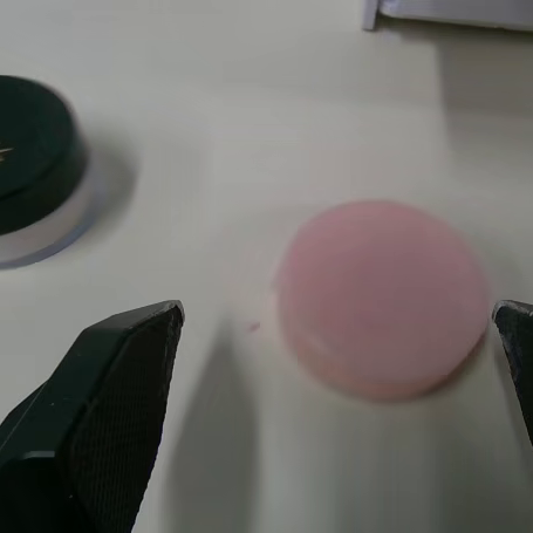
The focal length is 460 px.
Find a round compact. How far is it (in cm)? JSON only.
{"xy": [9, 190], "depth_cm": 10.7}
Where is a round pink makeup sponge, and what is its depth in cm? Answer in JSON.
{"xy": [382, 287], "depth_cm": 11.0}
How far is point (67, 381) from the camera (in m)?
0.063
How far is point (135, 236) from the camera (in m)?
0.128
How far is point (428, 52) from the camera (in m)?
0.183
